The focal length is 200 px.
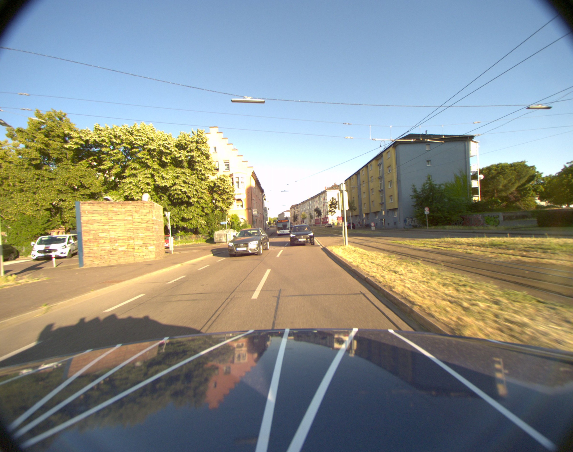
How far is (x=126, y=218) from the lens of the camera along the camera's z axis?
1143cm

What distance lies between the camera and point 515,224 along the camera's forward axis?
23.8 meters

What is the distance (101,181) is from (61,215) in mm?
6786

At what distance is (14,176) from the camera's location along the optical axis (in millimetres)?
19953

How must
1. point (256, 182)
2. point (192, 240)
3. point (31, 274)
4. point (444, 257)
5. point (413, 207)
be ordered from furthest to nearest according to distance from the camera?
point (256, 182), point (413, 207), point (192, 240), point (31, 274), point (444, 257)

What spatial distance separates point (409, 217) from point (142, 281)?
3884 centimetres

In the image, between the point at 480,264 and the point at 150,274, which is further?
the point at 150,274

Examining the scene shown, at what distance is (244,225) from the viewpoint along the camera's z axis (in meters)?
30.2

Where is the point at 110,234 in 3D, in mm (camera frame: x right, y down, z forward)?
(-9850, 358, 11167)

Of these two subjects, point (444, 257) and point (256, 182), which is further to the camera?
point (256, 182)

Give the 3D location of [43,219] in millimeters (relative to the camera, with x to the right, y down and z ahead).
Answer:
(-23295, -829, 19213)

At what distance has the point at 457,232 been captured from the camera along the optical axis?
22722 millimetres

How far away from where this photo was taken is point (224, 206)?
28.8 meters

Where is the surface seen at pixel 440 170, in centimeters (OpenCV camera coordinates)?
(2680, -1005, 3524)

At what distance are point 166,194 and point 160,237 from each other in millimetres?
12665

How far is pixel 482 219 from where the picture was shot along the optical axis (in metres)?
27.7

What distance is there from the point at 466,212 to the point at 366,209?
21.1 metres

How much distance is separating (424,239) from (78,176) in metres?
34.4

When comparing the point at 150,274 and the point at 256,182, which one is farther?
the point at 256,182

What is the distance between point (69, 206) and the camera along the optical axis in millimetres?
20767

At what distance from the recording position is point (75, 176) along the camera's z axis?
21177 millimetres

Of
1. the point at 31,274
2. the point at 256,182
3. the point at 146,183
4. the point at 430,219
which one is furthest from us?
the point at 256,182

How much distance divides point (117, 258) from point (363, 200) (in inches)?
1959
